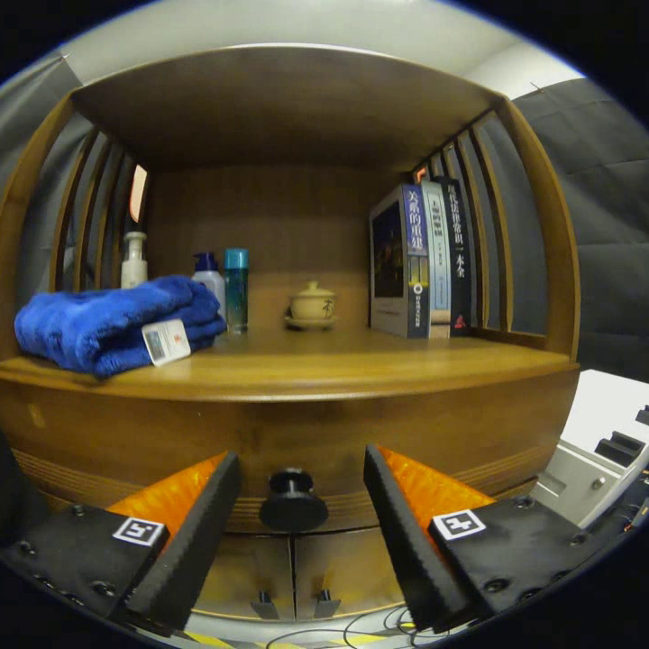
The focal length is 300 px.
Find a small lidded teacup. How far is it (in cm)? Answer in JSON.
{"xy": [312, 305], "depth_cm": 45.4}
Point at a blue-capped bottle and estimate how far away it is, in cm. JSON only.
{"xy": [207, 276], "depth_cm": 44.1}
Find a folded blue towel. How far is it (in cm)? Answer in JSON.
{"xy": [112, 324], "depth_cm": 16.6}
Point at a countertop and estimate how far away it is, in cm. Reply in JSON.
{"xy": [346, 365], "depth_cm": 22.4}
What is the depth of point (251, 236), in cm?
51.9
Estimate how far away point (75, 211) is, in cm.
26.4
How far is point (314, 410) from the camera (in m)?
0.170
